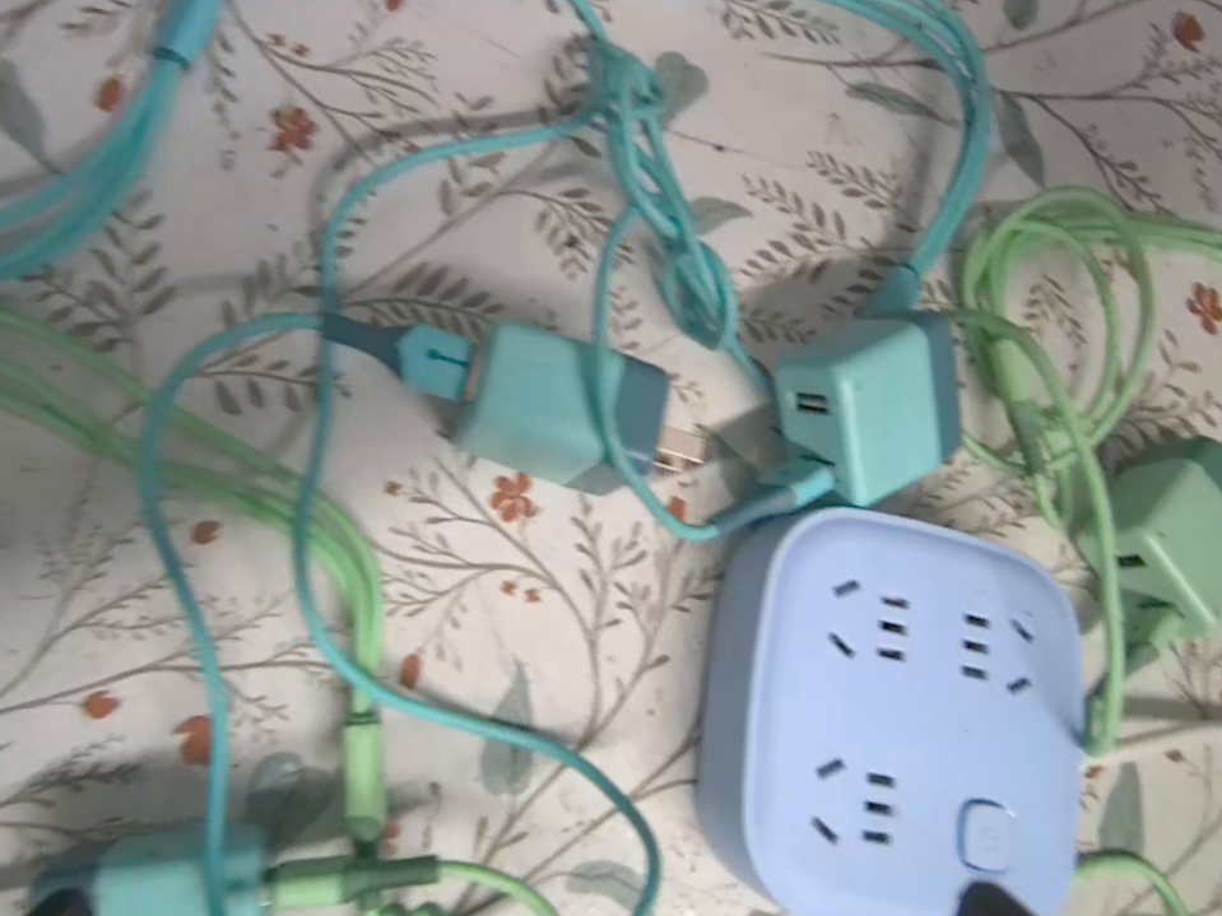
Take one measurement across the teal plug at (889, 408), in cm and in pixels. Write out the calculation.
Real size ≈ 4.9 cm
Endpoints: (780, 418), (957, 403)
Apparent size = sqrt((957 - 780)^2 + (418 - 403)^2) = 178 px
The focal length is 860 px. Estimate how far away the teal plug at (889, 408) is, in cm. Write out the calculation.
Distance from the camera = focal length * real size / apparent size = 860 * 4.9 / 178 = 23.7 cm
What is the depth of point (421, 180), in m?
0.247
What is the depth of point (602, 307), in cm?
24.3
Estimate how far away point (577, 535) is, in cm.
23.9
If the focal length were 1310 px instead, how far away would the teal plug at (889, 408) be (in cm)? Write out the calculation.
Distance from the camera = focal length * real size / apparent size = 1310 * 4.9 / 178 = 36.1 cm
